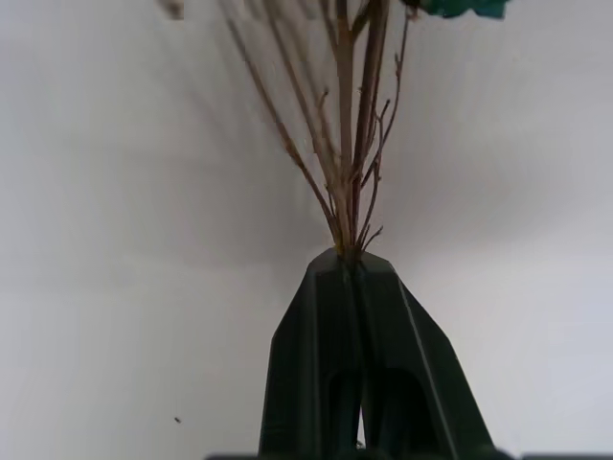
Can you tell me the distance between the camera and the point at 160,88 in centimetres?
10.0

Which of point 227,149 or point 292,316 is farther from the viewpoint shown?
point 227,149

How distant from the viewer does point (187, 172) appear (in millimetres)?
110

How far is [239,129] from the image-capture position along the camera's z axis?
0.343 feet

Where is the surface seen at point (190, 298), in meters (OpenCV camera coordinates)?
(-0.038, 0.022, 0.122)

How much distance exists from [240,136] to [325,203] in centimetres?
3.0

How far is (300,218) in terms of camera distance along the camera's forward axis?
10.9 centimetres

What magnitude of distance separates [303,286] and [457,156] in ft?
0.205

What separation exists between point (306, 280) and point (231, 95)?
5.5 centimetres

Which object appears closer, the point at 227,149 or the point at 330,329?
the point at 330,329

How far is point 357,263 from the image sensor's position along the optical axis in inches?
3.36

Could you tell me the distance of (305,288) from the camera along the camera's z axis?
3.10 inches

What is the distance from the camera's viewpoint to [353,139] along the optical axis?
94 millimetres

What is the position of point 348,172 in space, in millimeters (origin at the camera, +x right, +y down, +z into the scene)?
(10, -15, 95)

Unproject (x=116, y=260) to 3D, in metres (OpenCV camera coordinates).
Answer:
(-0.060, 0.009, 0.120)

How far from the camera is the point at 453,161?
0.109m

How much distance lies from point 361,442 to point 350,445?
0.011m

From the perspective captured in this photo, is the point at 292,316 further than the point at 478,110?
No

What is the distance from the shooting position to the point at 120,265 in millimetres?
120

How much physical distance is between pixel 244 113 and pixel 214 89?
0.033ft
